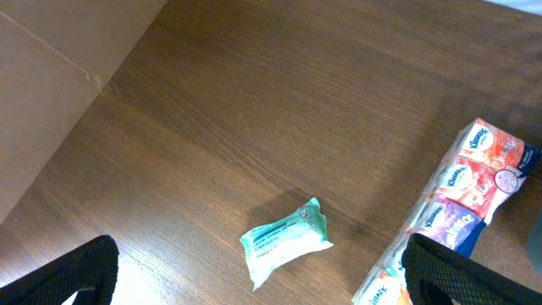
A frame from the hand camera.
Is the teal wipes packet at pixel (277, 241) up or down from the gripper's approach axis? Down
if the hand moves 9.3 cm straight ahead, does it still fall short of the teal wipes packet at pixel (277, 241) Yes
